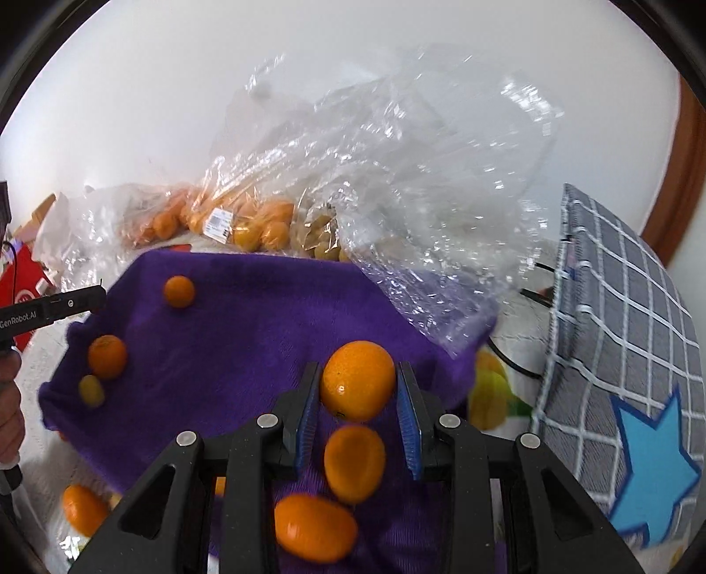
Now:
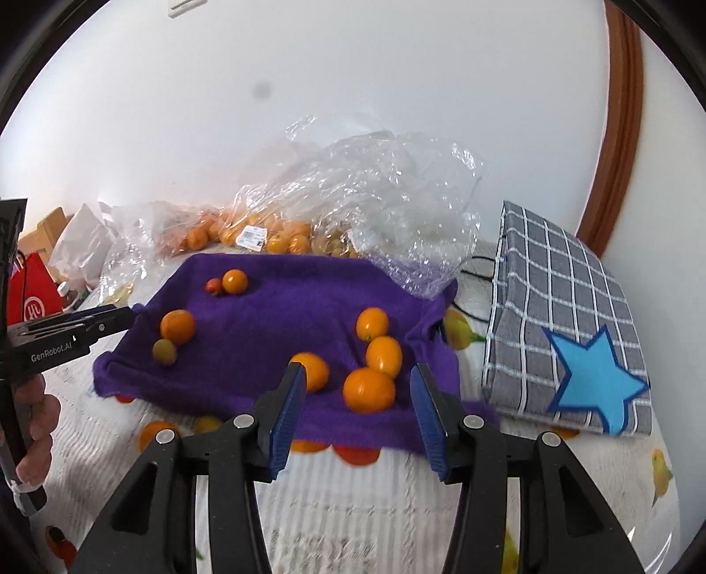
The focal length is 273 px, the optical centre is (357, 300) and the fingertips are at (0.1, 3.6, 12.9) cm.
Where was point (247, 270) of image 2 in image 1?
[197, 276]
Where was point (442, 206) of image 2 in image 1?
[485, 184]
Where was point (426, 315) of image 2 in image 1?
[445, 383]
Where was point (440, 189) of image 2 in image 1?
[482, 154]
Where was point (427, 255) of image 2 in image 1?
[455, 264]
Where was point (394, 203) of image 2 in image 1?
[407, 176]
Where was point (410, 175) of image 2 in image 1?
[433, 132]
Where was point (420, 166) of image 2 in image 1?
[449, 116]
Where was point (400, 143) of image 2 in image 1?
[415, 76]
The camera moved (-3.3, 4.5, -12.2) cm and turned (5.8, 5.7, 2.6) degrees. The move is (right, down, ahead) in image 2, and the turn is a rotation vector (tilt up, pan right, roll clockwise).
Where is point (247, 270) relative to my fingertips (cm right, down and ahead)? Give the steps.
Match in image 1: (197, 276)
Lens distortion: too large to triangulate
Depth by eye ≈ 33.8 cm
Right of the camera ≈ -14.5 cm
Down from the camera ≈ -3.9 cm
From the fingertips = (right, down, depth) - fingertips = (-14.5, -3.9, 33.8) - (0.1, 3.6, 12.9) = (-14.6, -7.5, 20.9) cm
Is that point where the fingertips would close? no
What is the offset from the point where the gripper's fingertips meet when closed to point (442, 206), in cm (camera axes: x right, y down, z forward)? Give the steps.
Match in image 1: (485, 184)
Lens distortion: too large to triangulate
Depth by eye ≈ 28.9 cm
Right of the camera ≈ 9.8 cm
Down from the camera ≈ -10.8 cm
From the fingertips = (right, down, depth) - fingertips = (9.8, -10.8, 28.9) - (0.1, 3.6, 12.9) = (9.7, -14.4, 16.0) cm
Is that point where the fingertips would close? no
